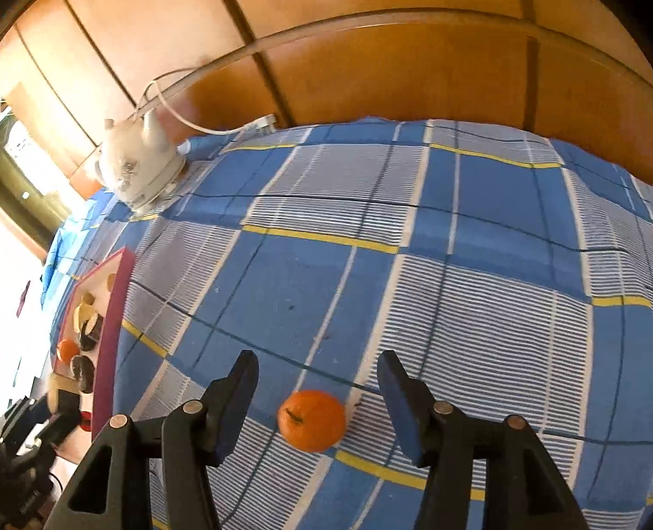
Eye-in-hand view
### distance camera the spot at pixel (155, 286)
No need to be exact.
It's roughly 25 cm from the lens.

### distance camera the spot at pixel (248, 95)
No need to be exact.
It's roughly 38 cm from the lens.

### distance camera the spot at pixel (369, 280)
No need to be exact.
It's roughly 20 cm from the lens.

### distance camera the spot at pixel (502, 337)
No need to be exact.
It's roughly 15 cm from the lens.

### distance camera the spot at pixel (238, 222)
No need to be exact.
It's roughly 28 cm from the lens.

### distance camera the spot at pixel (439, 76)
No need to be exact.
It's roughly 26 cm from the lens.

